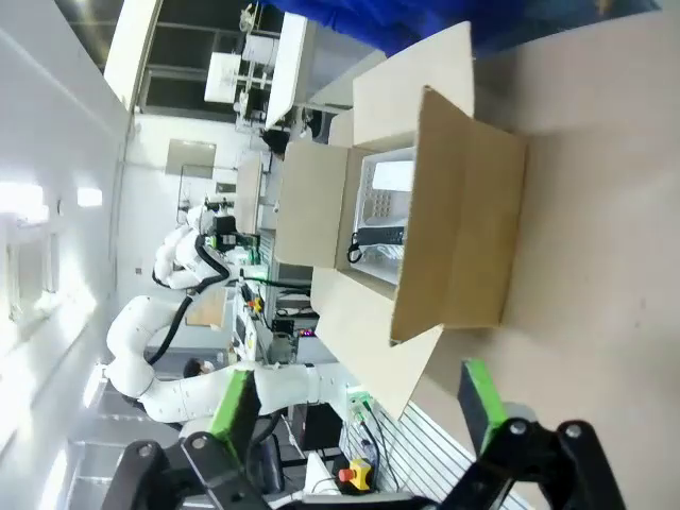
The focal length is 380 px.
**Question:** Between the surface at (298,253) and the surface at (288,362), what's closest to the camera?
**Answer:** the surface at (298,253)

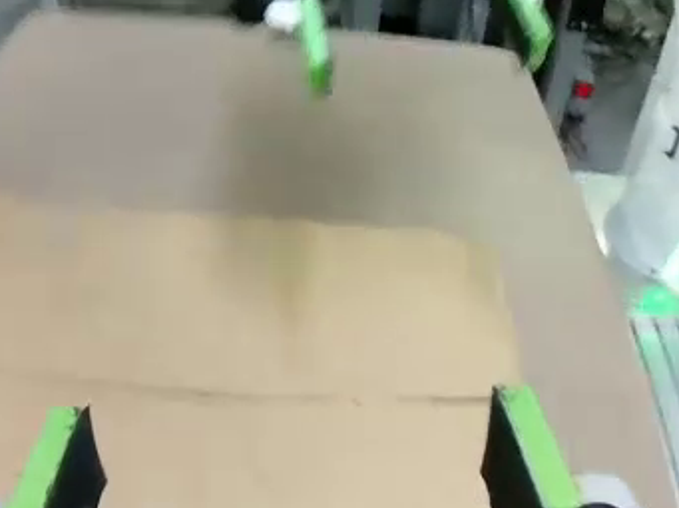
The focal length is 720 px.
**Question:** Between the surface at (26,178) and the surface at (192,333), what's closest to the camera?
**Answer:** the surface at (192,333)

